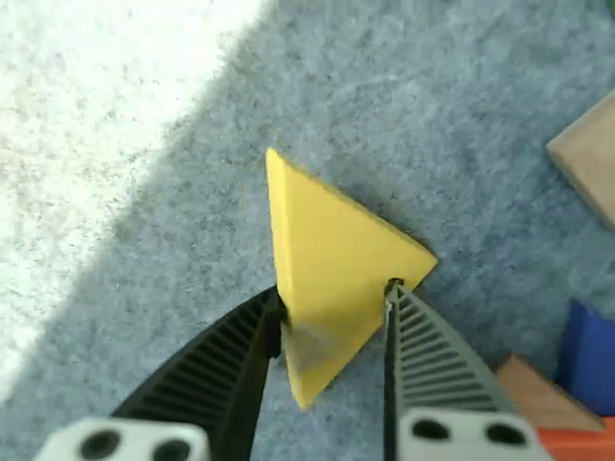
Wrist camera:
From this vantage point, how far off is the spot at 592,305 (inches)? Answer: That's 5.2 inches.
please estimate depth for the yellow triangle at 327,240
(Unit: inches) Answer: 4.2 inches from the camera.
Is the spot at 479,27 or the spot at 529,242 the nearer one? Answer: It's the spot at 479,27.
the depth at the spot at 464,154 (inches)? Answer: Its depth is about 4.6 inches.
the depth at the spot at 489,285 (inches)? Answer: It's about 5.2 inches away.
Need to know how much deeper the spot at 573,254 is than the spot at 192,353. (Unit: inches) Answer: 1.2 inches behind.
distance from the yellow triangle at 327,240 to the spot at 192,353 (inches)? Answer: Straight line: 1.6 inches.
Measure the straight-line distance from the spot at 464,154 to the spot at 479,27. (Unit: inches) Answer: Somewhere around 1.2 inches.
